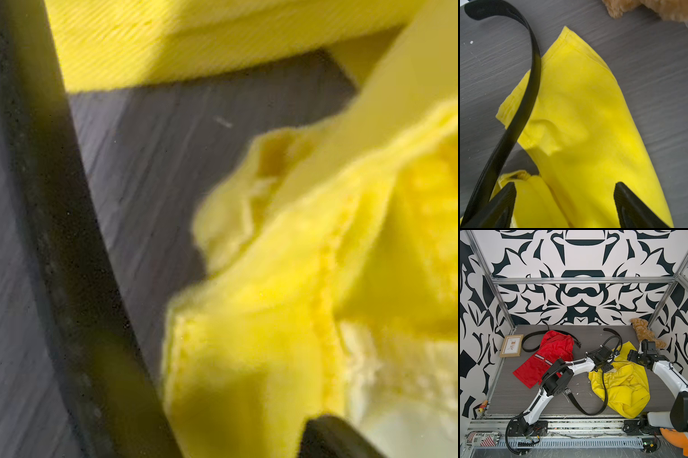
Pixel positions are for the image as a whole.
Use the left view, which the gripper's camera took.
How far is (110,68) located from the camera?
0.438 ft

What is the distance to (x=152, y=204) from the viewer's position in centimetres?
13.4

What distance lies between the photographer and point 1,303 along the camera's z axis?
13.1 centimetres

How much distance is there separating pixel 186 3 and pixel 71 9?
1.03 inches

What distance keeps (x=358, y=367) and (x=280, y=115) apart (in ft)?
0.16

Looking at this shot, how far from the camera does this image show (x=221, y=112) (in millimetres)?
136

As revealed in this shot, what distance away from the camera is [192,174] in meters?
0.14

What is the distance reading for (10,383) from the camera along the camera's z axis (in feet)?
0.43

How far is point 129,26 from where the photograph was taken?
13.3 cm

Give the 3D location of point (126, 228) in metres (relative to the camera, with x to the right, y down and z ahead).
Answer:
(-0.022, 0.000, 0.134)

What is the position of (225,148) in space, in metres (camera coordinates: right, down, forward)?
(-0.001, -0.016, 0.136)

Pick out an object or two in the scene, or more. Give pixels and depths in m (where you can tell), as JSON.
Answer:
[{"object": "yellow waistband", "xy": [451, 251], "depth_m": 0.120}, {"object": "belt", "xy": [22, 37]}]

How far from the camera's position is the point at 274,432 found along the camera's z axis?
118mm
